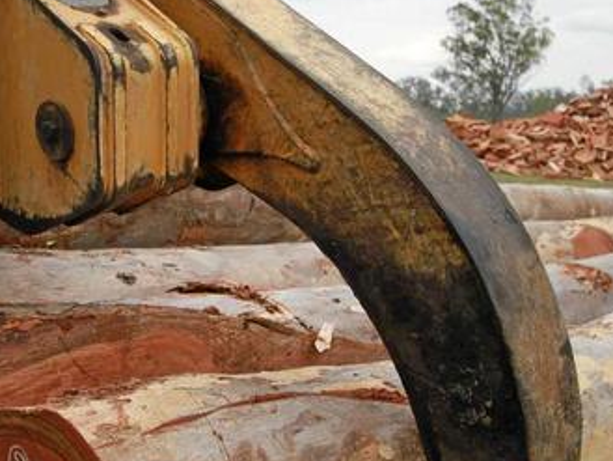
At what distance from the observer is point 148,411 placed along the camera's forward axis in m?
2.58

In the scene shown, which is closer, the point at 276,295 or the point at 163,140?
the point at 163,140

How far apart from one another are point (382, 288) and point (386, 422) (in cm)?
45

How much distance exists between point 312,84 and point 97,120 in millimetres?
499

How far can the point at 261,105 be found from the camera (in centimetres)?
284

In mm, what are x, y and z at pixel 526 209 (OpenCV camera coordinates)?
(1541, -146, 8410)

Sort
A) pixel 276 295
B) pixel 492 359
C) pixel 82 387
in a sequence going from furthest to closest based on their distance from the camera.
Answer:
pixel 276 295, pixel 82 387, pixel 492 359

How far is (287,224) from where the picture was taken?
6103mm

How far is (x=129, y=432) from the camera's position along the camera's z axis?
2.45 m

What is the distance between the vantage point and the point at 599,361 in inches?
154

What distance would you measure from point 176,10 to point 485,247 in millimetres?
1009

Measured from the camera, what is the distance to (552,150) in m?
16.5

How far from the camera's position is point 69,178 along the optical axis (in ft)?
9.10

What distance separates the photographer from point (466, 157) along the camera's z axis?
9.14ft

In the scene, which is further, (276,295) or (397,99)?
(276,295)

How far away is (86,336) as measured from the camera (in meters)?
3.14

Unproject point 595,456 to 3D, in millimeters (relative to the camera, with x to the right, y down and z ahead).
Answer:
(854, 667, 3583)

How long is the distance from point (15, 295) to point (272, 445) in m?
1.53

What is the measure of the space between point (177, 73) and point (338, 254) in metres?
0.57

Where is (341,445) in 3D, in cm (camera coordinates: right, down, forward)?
(8, 50, 281)

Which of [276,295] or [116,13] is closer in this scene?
[116,13]

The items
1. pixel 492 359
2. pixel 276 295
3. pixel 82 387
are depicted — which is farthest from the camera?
pixel 276 295

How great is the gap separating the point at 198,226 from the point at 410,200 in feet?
10.1
